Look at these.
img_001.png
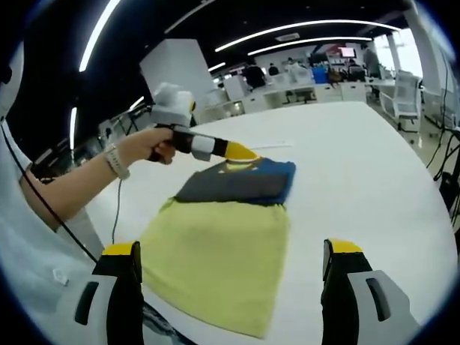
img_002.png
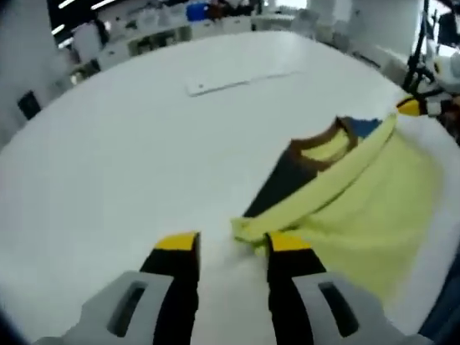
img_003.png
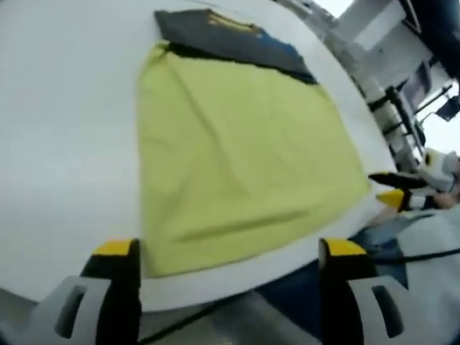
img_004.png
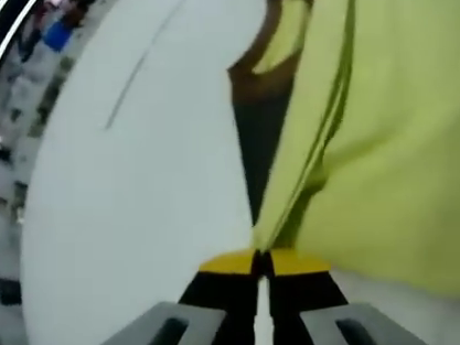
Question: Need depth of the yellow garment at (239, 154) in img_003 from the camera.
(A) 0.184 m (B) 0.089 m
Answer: A

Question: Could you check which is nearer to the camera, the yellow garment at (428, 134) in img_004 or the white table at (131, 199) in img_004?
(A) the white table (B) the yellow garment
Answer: B

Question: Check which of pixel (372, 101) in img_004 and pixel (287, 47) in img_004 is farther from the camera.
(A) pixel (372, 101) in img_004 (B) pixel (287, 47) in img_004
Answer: B

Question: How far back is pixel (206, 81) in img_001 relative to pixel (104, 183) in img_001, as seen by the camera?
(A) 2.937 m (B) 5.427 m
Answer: A

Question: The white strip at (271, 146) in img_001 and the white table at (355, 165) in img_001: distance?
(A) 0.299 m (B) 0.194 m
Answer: A

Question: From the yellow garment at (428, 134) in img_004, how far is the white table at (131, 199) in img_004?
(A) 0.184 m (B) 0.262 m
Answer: B

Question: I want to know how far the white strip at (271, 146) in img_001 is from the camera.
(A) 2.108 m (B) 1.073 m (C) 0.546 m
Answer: C

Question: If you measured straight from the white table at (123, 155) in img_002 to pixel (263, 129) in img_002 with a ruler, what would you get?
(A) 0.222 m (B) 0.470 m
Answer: A

